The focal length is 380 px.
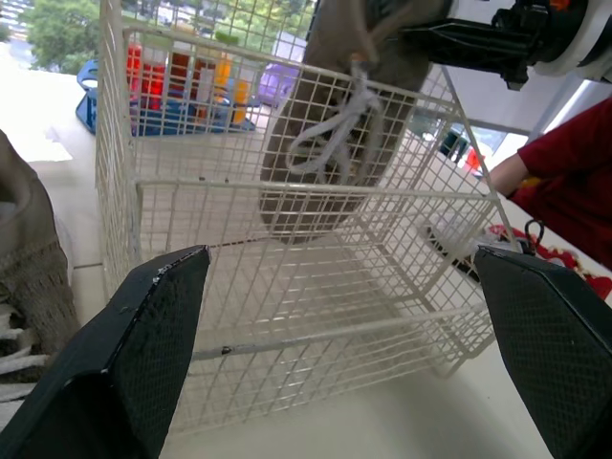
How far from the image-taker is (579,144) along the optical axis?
2.704ft

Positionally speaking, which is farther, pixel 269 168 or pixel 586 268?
pixel 586 268

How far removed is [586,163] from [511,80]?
2.501 feet

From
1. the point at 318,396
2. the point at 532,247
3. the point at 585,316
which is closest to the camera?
the point at 585,316

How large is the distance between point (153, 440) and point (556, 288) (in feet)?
0.26

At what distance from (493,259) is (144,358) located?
7.9cm

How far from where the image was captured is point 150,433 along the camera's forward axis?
6.5cm

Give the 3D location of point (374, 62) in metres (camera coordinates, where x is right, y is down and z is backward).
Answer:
(0.043, -0.108, -0.245)

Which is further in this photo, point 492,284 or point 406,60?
point 406,60

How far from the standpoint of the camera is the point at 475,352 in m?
0.29

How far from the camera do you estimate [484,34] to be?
23.1cm

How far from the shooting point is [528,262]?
81 mm

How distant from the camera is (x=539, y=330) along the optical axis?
2.84 inches

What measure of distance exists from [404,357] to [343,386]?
6.0cm

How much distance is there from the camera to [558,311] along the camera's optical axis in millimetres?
68

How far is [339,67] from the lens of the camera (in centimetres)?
25.0

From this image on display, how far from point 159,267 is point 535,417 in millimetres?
80

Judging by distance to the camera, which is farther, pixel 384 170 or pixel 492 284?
pixel 384 170

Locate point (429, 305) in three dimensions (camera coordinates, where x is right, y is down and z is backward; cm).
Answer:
(11.4, 7.2, -35.7)

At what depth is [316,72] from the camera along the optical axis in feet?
0.80

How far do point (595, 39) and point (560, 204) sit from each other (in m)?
0.77

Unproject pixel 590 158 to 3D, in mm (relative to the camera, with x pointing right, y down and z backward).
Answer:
(615, -156, -821)

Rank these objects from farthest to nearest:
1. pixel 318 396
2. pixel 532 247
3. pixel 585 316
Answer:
1. pixel 532 247
2. pixel 318 396
3. pixel 585 316
